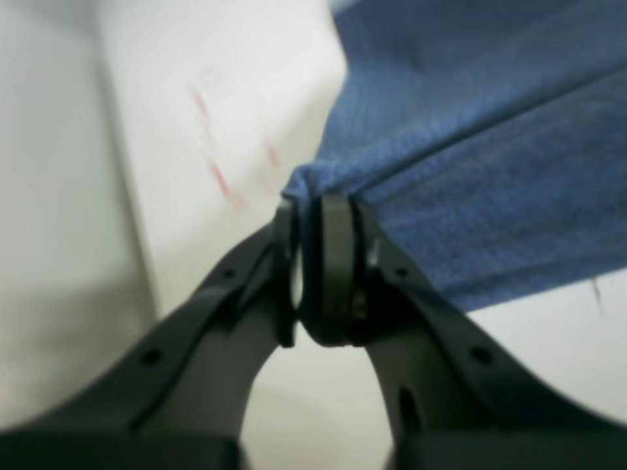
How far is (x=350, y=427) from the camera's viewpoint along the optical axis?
33.8 centimetres

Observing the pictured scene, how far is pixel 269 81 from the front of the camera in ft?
1.21

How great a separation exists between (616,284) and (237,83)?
381mm

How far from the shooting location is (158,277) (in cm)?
48.1

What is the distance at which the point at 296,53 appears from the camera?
0.35 m

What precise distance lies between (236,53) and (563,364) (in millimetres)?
417

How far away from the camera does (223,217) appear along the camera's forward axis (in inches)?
16.26

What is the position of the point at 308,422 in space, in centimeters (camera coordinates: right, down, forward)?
(-0.5, 19.4, 36.4)

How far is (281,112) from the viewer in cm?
36.2

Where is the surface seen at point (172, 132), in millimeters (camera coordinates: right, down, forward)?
(-178, -130, 455)

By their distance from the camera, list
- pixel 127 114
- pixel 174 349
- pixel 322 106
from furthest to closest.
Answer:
1. pixel 127 114
2. pixel 322 106
3. pixel 174 349

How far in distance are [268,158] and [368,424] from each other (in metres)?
0.28

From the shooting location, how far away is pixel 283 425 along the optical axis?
38.3cm

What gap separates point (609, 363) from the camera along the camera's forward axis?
22.9 centimetres

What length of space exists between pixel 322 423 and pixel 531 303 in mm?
231

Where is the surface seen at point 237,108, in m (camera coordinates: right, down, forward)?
(-0.083, -0.140, 0.394)

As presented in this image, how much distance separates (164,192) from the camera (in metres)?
0.47

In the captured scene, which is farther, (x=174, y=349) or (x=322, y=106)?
(x=322, y=106)

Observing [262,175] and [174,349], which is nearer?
[174,349]

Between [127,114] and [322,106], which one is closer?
[322,106]

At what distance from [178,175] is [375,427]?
36.4 cm

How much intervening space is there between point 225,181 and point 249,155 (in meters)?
0.05

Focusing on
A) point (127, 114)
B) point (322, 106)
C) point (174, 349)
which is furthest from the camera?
point (127, 114)
